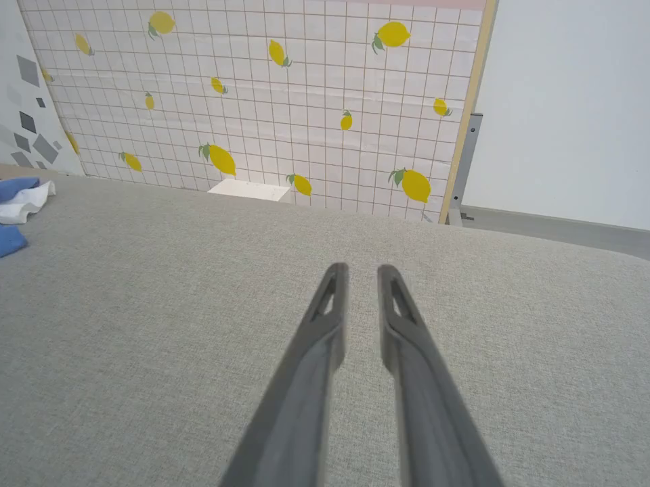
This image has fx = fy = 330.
Question: In this image, which is closer: the surface at (204, 26) or the surface at (149, 235)?
[A] the surface at (204, 26) [B] the surface at (149, 235)
Answer: [B] the surface at (149, 235)

Question: Distance of the surface at (149, 235) relative to the surface at (560, 189)?
[A] 57 centimetres [B] 110 centimetres
Answer: [B] 110 centimetres

Question: Is it the surface at (506, 305) or the surface at (51, 386) that's farther from the camera?
[A] the surface at (51, 386) [B] the surface at (506, 305)
Answer: [B] the surface at (506, 305)

Question: From the camera, how far is the surface at (560, 189)?
[A] 57 centimetres [B] 97 centimetres
Answer: [B] 97 centimetres

Question: Find the depth of the surface at (199, 123).
[A] 59 centimetres [B] 100 centimetres [C] 35 centimetres
Answer: [B] 100 centimetres

